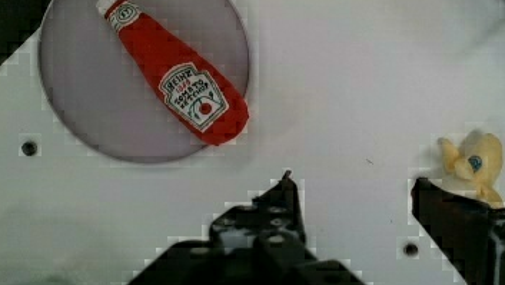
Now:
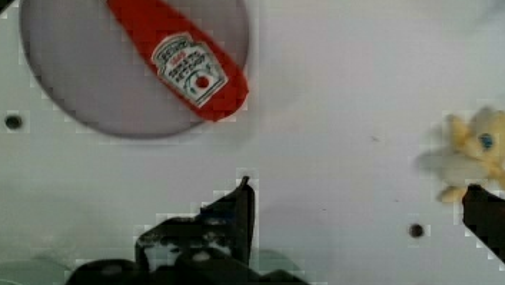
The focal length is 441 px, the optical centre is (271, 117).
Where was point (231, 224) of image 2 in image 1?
on the gripper
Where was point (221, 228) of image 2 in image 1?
on the gripper
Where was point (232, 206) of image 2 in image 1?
on the gripper
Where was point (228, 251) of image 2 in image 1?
on the gripper
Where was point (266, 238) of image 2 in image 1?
hidden
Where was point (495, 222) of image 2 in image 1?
on the gripper
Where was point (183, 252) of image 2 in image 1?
on the gripper
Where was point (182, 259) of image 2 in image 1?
on the gripper
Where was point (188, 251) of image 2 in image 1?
on the gripper
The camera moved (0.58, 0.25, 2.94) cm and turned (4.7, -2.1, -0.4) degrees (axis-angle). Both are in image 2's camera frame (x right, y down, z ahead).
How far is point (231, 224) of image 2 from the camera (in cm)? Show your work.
Same point in image 1: it moves with the camera, so can't triangulate
Depth by eye: about 12.0 cm
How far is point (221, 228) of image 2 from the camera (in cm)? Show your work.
Same point in image 1: it moves with the camera, so can't triangulate
Depth by eye: about 11.8 cm
